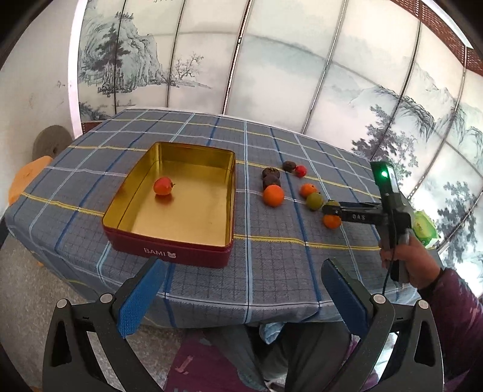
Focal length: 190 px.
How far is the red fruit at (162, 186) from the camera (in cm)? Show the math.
Real size: about 3.4 cm
Edges: (155, 193), (171, 180)
Apparent size = sqrt((171 - 155)^2 + (193 - 180)^2) = 21 px
Distance from the camera = focal length * real size / apparent size = 190 * 3.4 / 21 = 30.8 cm
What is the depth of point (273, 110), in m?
0.967
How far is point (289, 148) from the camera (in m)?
0.579
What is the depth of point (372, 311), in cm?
5.3
